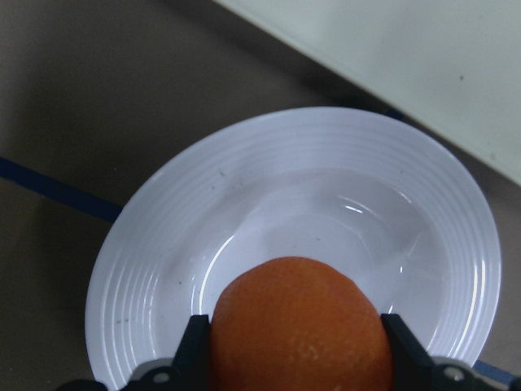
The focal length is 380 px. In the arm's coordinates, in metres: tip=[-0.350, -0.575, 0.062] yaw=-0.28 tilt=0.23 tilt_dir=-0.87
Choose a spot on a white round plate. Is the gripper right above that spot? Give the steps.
White round plate: at (348, 189)
Spot straight below the gripper: (263, 269)
Gap right in the picture ~ 0.042 m
Gap up in the picture ~ 0.050 m
Picture right, in the arm's axes = (cos(yaw), sin(yaw)) = (cos(-0.28), sin(-0.28)) = (0.961, -0.276)
Picture up, in the arm's axes = (-sin(yaw), cos(yaw)) = (0.276, 0.961)
Move = gap right * picture right + gap up * picture up = 0.042 * (0.961, -0.276) + 0.050 * (0.276, 0.961) = (0.054, 0.036) m
Target = tip + move = (-0.350, -0.575) + (0.054, 0.036) = (-0.296, -0.539) m
Distance to move = sqrt(0.054**2 + 0.036**2) = 0.065 m
Lined up (within 0.02 m)? 0.065 >= 0.02, so no
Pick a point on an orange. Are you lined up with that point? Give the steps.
Orange: at (295, 326)
Spot straight below the gripper: (263, 269)
Gap right in the picture ~ -0.007 m (as if seen from straight overhead; perspective puts the point's pixel right of the landing spot)
Gap up in the picture ~ 0.023 m (as if seen from straight overhead; perspective puts the point's pixel below the landing spot)
Picture right, in the arm's axes = (cos(yaw), sin(yaw)) = (cos(-0.28), sin(-0.28)) = (0.961, -0.276)
Picture up, in the arm's axes = (-sin(yaw), cos(yaw)) = (0.276, 0.961)
Move = gap right * picture right + gap up * picture up = -0.007 * (0.961, -0.276) + 0.023 * (0.276, 0.961) = (0.000, 0.024) m
Target = tip + move = (-0.350, -0.575) + (0.000, 0.024) = (-0.350, -0.551) m
Distance to move = sqrt(0.000**2 + 0.024**2) = 0.024 m
Lined up (within 0.02 m)? 0.024 >= 0.02, so no
